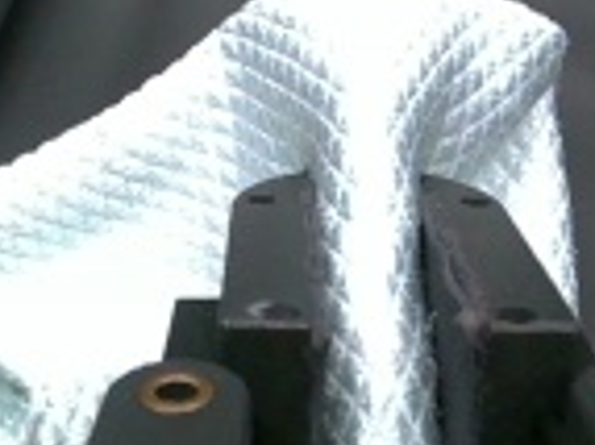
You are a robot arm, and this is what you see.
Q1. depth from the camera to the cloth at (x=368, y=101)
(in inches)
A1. 3.6 in

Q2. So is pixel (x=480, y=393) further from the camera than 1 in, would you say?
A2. yes

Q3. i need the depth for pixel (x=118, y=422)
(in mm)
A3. 63 mm

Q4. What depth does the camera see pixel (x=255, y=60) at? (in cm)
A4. 9.7 cm

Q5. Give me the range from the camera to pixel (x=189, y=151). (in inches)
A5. 3.9 in

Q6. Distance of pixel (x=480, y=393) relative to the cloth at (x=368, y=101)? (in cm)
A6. 3.2 cm

